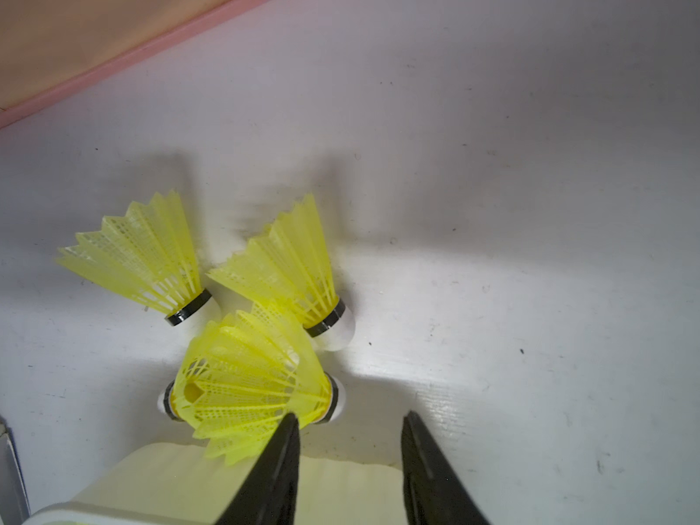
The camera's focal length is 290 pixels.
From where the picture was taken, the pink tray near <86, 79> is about 17.6 cm away.
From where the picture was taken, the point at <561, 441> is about 17.5 cm away.
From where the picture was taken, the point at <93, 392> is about 20.8 cm away.
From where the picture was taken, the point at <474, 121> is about 16.1 cm away.
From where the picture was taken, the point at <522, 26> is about 15.4 cm away.
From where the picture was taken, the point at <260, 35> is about 16.7 cm away.
